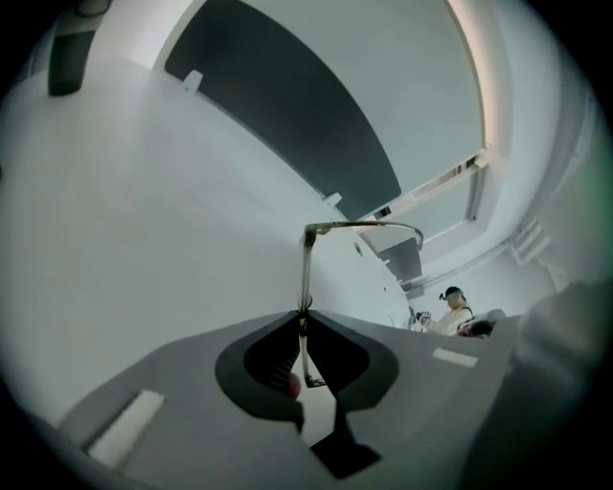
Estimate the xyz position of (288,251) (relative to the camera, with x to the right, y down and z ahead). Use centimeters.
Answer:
(-3.1, 1.3, 24.9)

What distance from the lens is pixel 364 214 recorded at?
0.571 metres

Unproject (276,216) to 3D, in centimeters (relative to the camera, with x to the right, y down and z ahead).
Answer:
(-5.7, -5.0, 26.5)

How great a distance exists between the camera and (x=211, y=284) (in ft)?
0.426

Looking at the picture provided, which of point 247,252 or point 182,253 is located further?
point 247,252

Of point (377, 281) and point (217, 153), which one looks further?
point (377, 281)

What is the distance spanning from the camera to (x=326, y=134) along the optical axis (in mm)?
334

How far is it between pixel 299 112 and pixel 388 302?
2.784 feet

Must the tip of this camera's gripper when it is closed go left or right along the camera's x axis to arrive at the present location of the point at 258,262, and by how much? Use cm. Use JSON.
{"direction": "left", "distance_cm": 7.3}

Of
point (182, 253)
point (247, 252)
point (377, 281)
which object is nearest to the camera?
point (182, 253)

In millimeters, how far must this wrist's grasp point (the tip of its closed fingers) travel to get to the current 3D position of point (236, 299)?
92

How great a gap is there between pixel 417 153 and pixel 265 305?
0.897 m

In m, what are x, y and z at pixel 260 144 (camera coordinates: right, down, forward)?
(-0.128, -0.272, 0.343)

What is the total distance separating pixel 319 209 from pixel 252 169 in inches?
9.28

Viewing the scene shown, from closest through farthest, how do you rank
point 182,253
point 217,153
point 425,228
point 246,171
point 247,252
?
point 182,253 → point 247,252 → point 217,153 → point 246,171 → point 425,228

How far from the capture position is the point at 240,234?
187 millimetres

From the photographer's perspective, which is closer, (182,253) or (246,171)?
(182,253)

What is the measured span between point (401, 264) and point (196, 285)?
4.124 ft

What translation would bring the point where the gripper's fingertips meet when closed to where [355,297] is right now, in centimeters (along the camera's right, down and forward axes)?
(13.1, 9.8, 27.1)

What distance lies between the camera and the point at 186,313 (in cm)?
9.9

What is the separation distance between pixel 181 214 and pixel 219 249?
60mm

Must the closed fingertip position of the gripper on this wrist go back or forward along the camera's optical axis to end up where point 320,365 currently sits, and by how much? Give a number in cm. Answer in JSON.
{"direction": "back", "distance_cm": 2.7}

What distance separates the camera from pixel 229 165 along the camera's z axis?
0.225 m

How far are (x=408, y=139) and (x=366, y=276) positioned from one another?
26.03 inches

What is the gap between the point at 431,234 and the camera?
1217mm

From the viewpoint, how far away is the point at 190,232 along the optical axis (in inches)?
5.26

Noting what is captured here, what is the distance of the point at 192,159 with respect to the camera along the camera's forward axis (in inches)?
6.53
